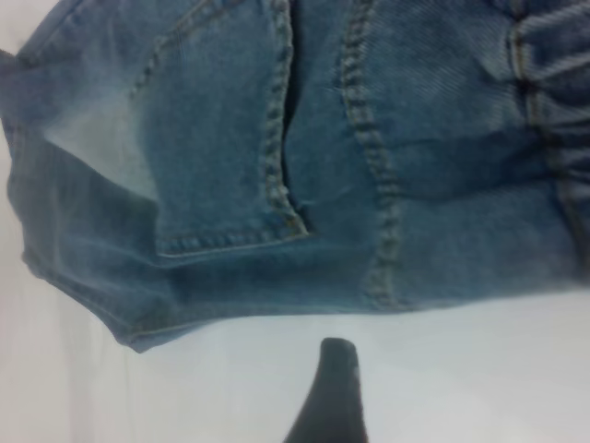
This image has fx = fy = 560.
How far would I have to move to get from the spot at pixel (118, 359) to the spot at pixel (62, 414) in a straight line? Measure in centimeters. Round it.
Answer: 16 centimeters
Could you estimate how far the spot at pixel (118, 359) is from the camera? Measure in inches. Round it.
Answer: 17 inches
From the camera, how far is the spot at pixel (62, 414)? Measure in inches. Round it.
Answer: 22 inches
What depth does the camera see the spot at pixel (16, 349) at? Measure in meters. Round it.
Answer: 0.61 meters
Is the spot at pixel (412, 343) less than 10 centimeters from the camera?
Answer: No
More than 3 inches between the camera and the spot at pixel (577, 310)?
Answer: Yes
